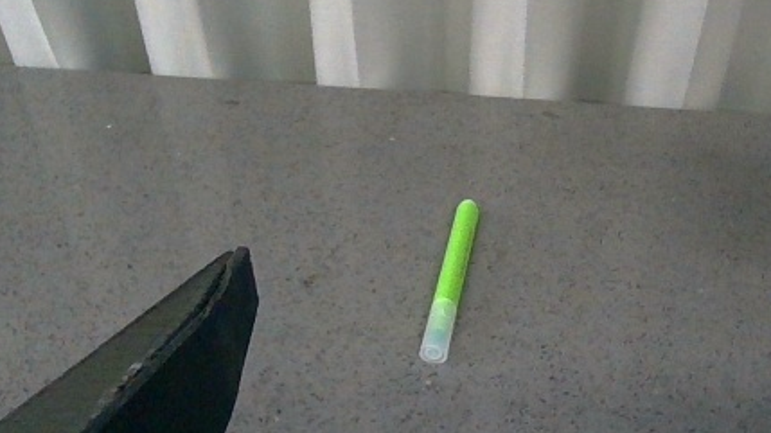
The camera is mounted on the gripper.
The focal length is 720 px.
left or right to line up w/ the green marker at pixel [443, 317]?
Left
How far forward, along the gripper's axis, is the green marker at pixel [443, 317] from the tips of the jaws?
About 23.1 centimeters
